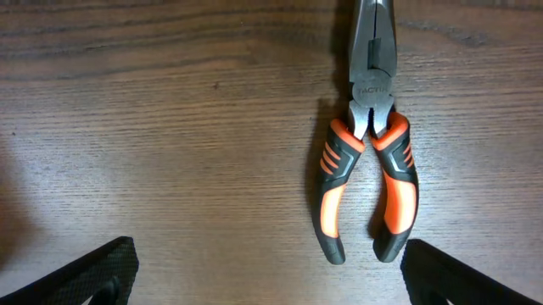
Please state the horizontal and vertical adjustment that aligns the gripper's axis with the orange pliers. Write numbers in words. Right by forty-six millimetres, up by thirty-four millimetres
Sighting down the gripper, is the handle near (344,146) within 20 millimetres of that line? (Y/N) N
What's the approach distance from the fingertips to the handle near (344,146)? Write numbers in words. Forty-one millimetres
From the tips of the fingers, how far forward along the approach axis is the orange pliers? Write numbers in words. Forty-three millimetres
